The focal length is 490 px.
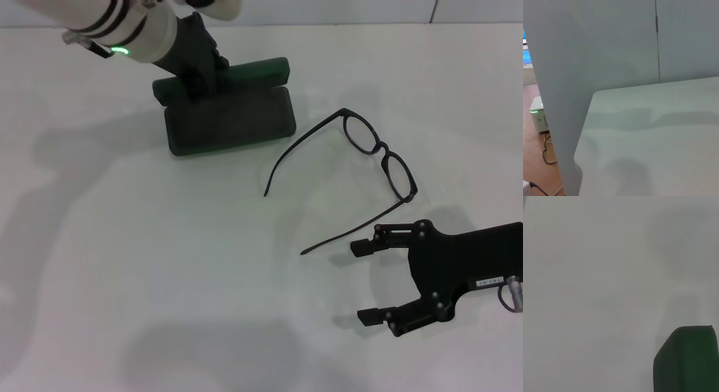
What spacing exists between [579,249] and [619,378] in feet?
0.34

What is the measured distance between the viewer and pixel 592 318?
341mm

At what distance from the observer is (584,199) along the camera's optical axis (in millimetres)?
385

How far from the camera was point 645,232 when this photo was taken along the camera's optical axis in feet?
1.16

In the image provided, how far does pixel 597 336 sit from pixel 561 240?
0.09 meters

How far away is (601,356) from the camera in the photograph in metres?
0.33

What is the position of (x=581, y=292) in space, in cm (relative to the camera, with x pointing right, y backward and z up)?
(-2.8, -35.2, 0.1)

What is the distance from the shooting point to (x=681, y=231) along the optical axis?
345mm

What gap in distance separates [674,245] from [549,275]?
0.316 ft

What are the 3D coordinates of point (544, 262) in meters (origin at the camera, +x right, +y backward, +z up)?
(-0.059, -0.375, 0.024)

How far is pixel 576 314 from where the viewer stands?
0.35 metres

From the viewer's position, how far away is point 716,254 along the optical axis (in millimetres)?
329

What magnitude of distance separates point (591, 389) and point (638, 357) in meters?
0.04

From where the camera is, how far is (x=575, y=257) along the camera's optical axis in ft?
1.20

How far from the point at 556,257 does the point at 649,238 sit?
73 millimetres

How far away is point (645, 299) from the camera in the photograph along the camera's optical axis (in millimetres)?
334

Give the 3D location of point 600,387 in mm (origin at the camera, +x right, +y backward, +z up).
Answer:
(-13, -321, -60)

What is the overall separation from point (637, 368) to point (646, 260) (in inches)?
3.03
